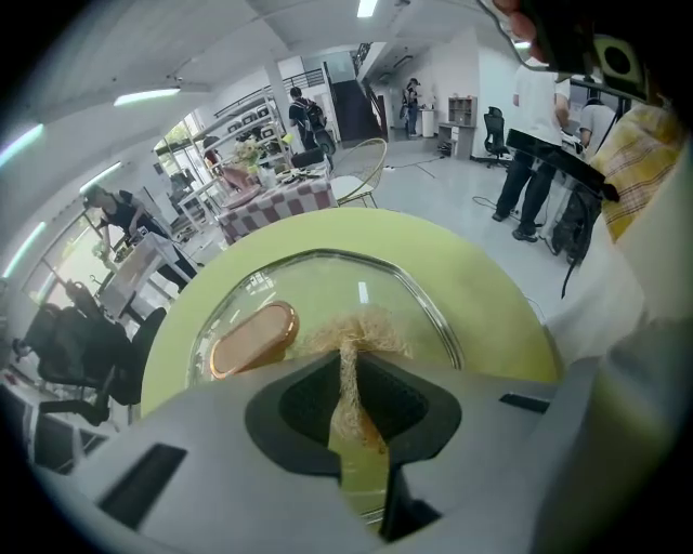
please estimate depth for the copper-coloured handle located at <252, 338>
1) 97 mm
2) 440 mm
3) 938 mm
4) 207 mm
1
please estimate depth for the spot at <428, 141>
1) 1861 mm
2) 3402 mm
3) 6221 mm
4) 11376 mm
2
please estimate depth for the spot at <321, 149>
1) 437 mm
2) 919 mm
2
